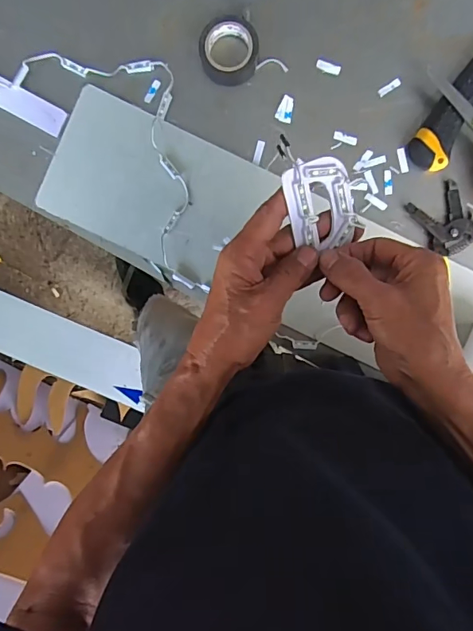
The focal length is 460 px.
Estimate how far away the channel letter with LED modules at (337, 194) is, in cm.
35.1
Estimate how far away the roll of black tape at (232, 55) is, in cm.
46.8
